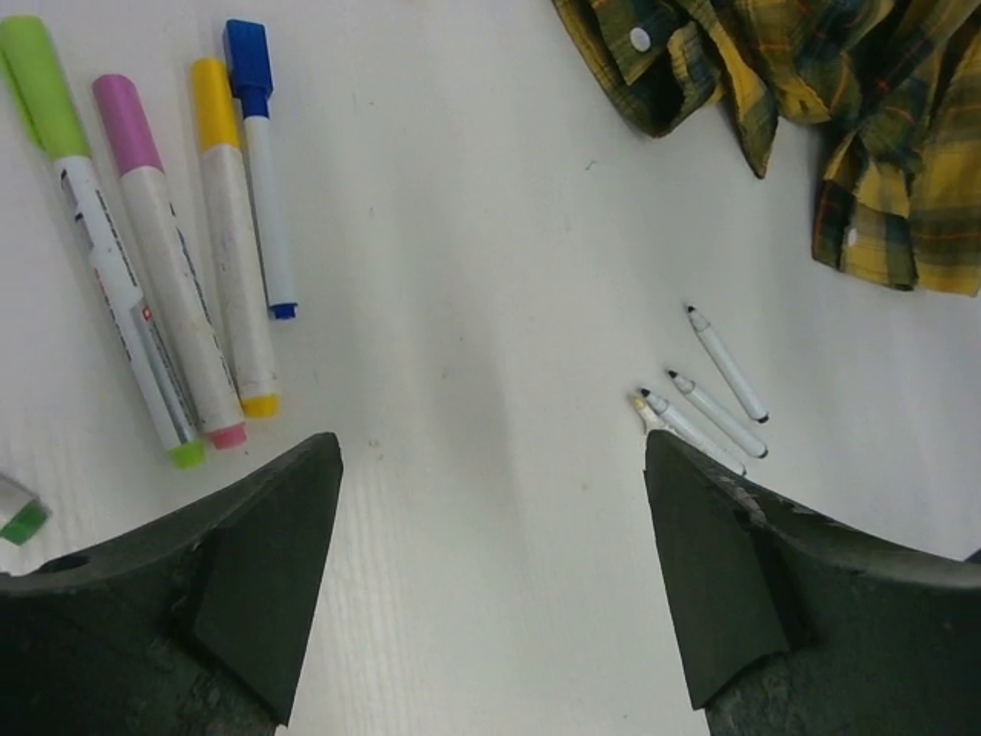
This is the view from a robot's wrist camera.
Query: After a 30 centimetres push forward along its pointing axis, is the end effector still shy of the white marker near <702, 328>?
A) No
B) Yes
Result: A) No
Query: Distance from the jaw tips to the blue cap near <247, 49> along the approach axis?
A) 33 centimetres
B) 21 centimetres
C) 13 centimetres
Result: C) 13 centimetres
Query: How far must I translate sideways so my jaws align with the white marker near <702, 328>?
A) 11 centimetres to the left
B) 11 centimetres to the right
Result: B) 11 centimetres to the right
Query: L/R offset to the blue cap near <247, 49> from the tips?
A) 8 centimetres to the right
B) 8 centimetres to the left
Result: B) 8 centimetres to the left
